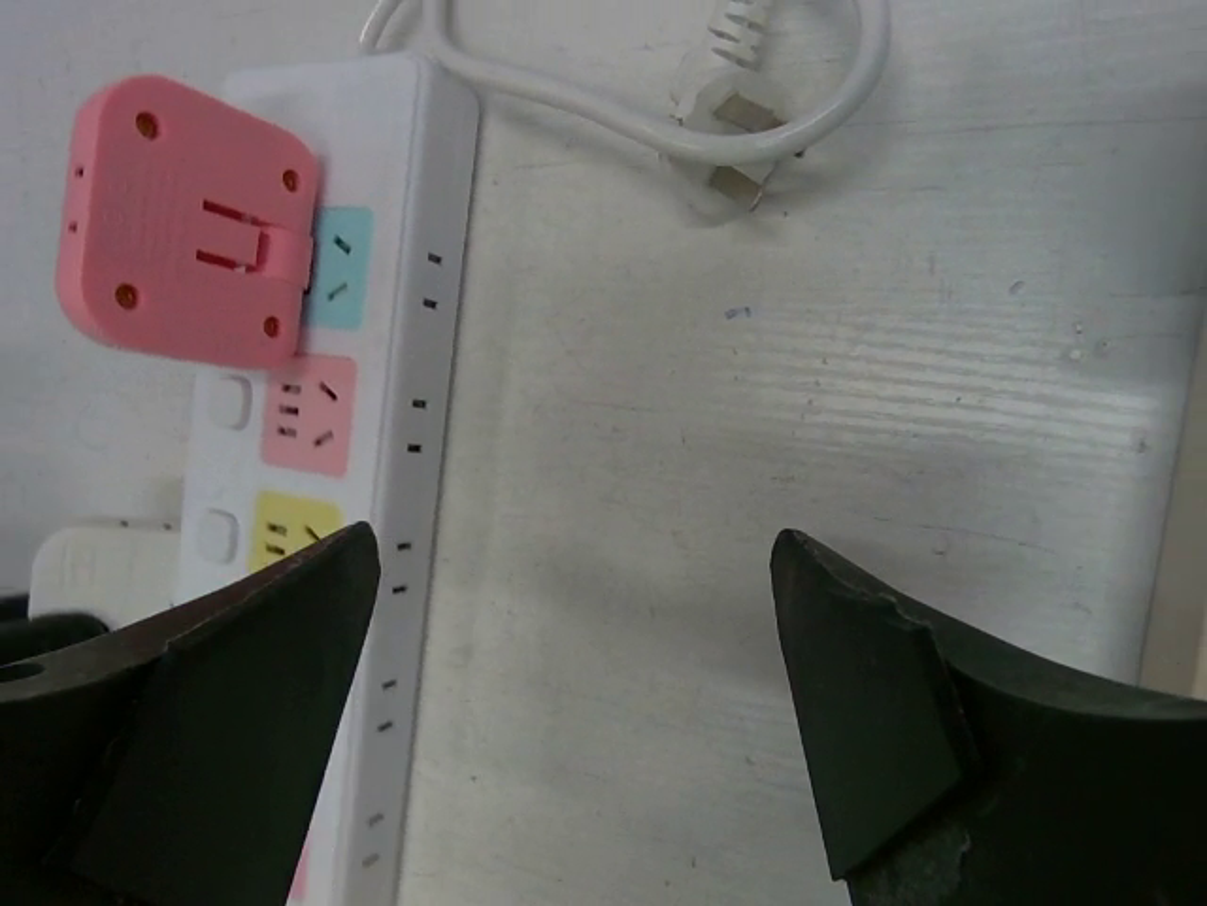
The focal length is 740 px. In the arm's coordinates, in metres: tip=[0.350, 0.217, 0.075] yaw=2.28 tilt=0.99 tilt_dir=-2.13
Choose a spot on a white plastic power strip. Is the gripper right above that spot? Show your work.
White plastic power strip: pixel (321, 444)
Where the gripper would land: (668, 533)
Error right in the picture ≈ -0.093 m
Error up in the picture ≈ 0.025 m
Picture right, in the arm's axes = (cos(yaw), sin(yaw)) = (cos(2.28), sin(2.28)) = (-0.651, 0.759)
Picture up, in the arm's axes = (-sin(yaw), cos(yaw)) = (-0.759, -0.651)
Move = error right × picture right + error up × picture up = -0.093 × (-0.651, 0.759) + 0.025 × (-0.759, -0.651) = (0.042, -0.087) m
New position = tip + move = (0.350, 0.217) + (0.042, -0.087) = (0.392, 0.130) m
Length of the move = √(0.042² + (-0.087)²) = 0.097 m
Lined up (within 0.02 m)? 0.097 ≥ 0.02, so no
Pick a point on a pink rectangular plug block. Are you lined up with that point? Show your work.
Pink rectangular plug block: pixel (185, 246)
Where the gripper would land: (668, 533)
Error right in the picture ≈ -0.097 m
Error up in the picture ≈ 0.070 m
Picture right, in the arm's axes = (cos(yaw), sin(yaw)) = (cos(2.28), sin(2.28)) = (-0.651, 0.759)
Picture up, in the arm's axes = (-sin(yaw), cos(yaw)) = (-0.759, -0.651)
Move = error right × picture right + error up × picture up = -0.097 × (-0.651, 0.759) + 0.070 × (-0.759, -0.651) = (0.010, -0.119) m
New position = tip + move = (0.350, 0.217) + (0.010, -0.119) = (0.360, 0.098) m
Length of the move = √(0.010² + (-0.119)²) = 0.119 m
Lined up (within 0.02 m)? 0.119 ≥ 0.02, so no
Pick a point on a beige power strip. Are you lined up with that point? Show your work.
Beige power strip: pixel (1175, 646)
Where the gripper would land: (668, 533)
Error right in the picture ≈ 0.111 m
Error up in the picture ≈ -0.018 m
Picture right, in the arm's axes = (cos(yaw), sin(yaw)) = (cos(2.28), sin(2.28)) = (-0.651, 0.759)
Picture up, in the arm's axes = (-sin(yaw), cos(yaw)) = (-0.759, -0.651)
Move = error right × picture right + error up × picture up = 0.111 × (-0.651, 0.759) + (-0.018) × (-0.759, -0.651) = (-0.059, 0.096) m
New position = tip + move = (0.350, 0.217) + (-0.059, 0.096) = (0.291, 0.313) m
Length of the move = √((-0.059)² + 0.096²) = 0.113 m
Lined up (within 0.02 m)? 0.113 ≥ 0.02, so no
